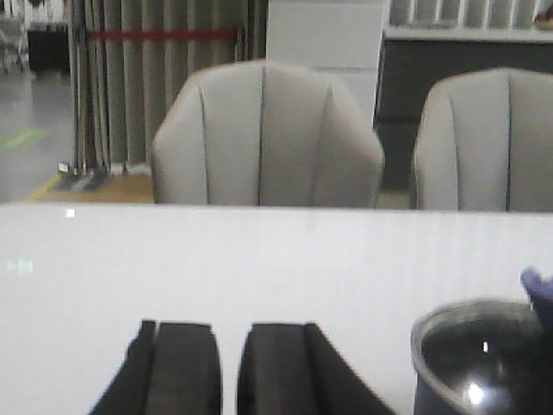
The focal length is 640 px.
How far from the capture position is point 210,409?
87 millimetres

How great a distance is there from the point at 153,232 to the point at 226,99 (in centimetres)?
57.9

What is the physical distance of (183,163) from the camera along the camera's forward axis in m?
1.25

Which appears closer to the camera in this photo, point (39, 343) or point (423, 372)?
point (423, 372)

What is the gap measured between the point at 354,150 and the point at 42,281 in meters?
0.77

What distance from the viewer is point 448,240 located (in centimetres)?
83.2

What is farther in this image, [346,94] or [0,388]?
[346,94]

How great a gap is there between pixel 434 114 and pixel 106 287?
875 millimetres

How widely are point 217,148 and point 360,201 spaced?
31.0 cm

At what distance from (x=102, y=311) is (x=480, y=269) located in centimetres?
42.4

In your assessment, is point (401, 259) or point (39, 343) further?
point (401, 259)

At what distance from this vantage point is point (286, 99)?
134.6 cm

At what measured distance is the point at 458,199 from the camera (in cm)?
133.9

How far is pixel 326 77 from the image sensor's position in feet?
4.48

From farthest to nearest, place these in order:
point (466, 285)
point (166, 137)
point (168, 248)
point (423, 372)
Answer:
point (166, 137)
point (168, 248)
point (466, 285)
point (423, 372)

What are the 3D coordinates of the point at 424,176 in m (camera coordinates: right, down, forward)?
(0.284, -0.059, 1.260)

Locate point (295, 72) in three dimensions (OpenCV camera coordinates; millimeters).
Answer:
(40, -288, 1375)

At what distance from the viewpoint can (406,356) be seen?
0.55m

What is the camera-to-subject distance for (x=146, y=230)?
32.01 inches

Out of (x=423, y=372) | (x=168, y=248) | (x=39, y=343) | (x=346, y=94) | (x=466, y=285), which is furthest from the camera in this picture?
(x=346, y=94)

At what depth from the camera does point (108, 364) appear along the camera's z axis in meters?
0.51

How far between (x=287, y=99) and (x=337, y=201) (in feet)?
0.78

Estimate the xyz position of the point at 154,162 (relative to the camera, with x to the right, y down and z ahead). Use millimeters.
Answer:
(-236, -87, 1225)
